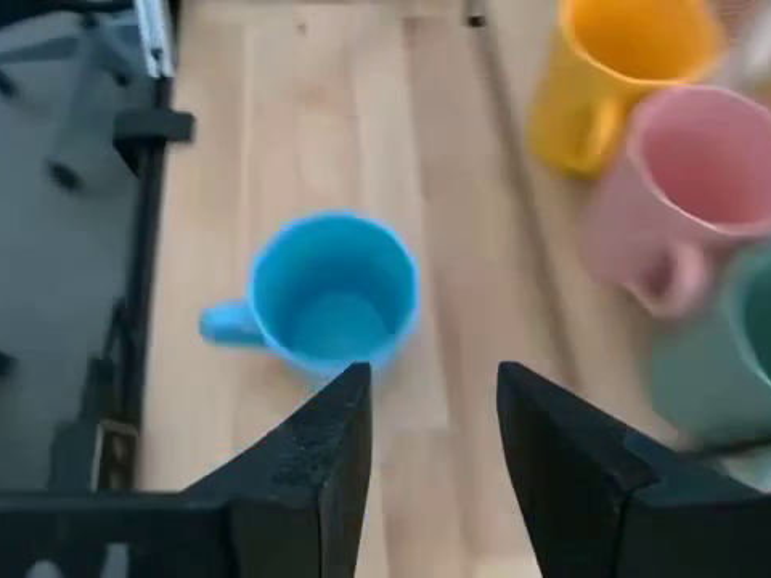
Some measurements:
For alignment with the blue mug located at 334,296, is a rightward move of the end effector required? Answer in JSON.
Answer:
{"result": false}
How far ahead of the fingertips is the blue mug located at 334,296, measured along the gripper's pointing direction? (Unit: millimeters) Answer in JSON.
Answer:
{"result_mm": 225}
